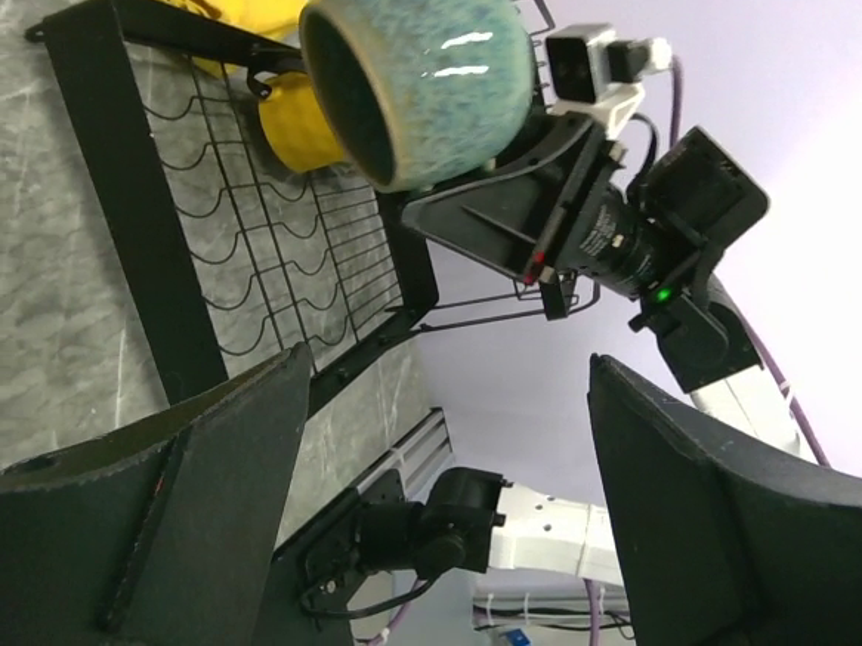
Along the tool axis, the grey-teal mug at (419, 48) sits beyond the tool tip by 15 centimeters.
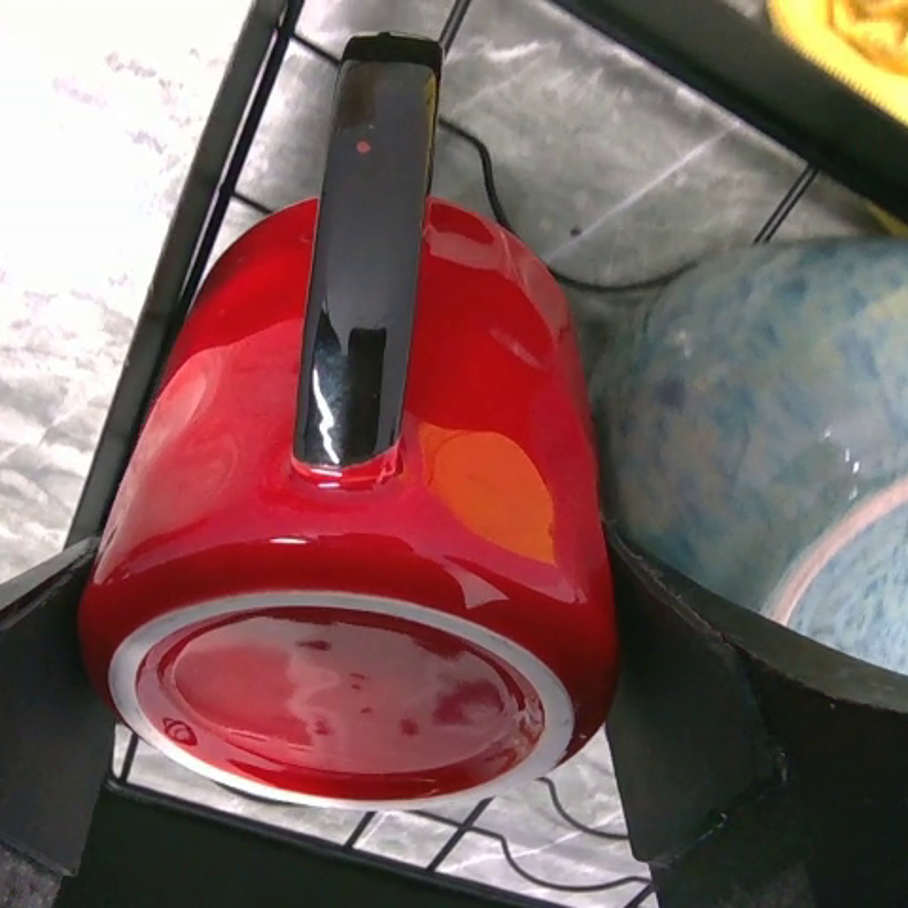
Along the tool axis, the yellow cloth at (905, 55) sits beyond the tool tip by 7 centimeters.
